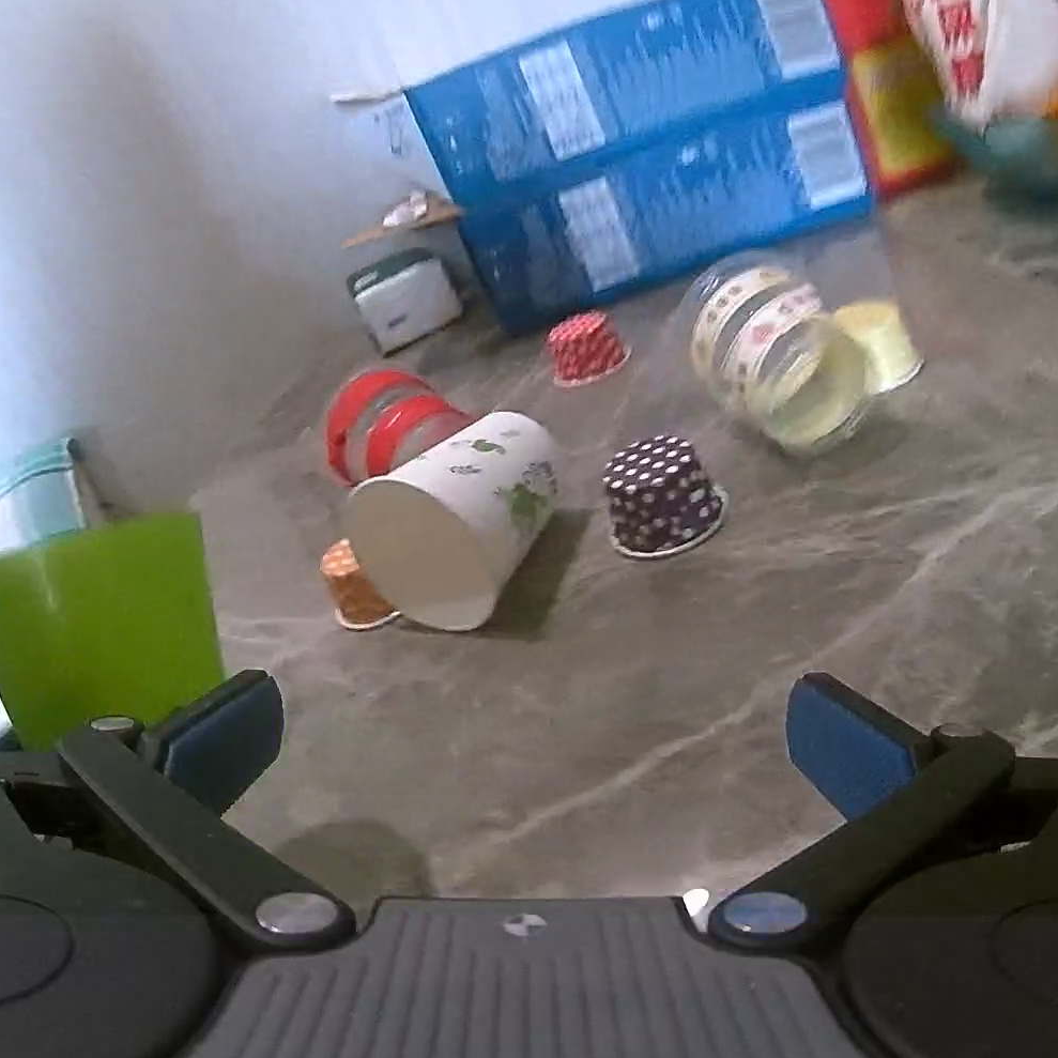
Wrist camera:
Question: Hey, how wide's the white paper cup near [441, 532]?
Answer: around 2.3 inches

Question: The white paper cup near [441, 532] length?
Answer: around 3.5 inches

